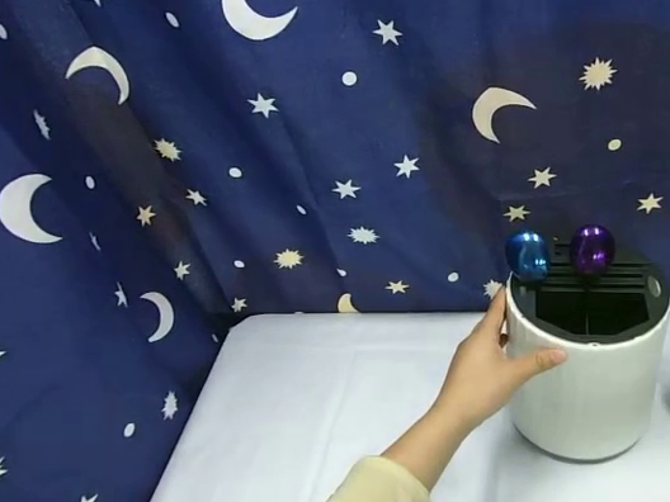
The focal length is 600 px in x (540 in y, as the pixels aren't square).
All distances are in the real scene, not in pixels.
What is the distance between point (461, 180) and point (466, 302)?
22.5 cm

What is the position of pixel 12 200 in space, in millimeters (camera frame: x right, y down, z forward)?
(-250, -46, 523)

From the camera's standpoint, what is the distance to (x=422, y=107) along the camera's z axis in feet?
1.875

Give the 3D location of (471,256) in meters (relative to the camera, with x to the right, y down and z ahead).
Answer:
(0.164, 0.009, 0.705)

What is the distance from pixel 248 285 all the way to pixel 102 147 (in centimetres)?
28.3

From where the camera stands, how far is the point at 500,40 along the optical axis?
484 mm

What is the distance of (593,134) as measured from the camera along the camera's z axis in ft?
1.794

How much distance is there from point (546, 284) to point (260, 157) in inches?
13.06

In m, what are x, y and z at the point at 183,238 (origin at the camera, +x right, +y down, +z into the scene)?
(-0.188, -0.020, 0.805)

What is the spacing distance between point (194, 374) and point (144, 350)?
11.2cm

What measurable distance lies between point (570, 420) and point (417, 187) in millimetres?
305

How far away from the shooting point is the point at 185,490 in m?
0.693

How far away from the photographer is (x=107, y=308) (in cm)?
63.4

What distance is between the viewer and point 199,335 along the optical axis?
825 mm

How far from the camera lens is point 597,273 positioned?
505mm

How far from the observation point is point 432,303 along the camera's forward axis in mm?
785

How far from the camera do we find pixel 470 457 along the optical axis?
63.4 cm
